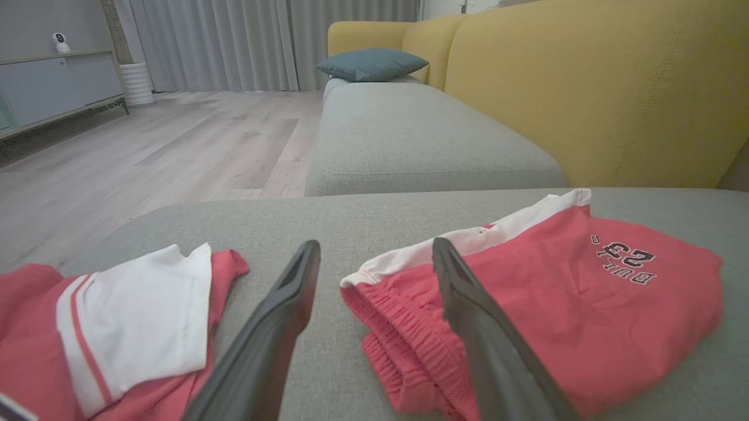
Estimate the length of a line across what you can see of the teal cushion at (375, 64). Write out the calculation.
True size ≈ 65.3 cm
Edges: (317, 64), (428, 64)
Apparent size = 428 - 317 = 111 px
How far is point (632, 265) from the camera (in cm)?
23.7
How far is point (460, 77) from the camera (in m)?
1.264
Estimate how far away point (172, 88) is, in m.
3.255
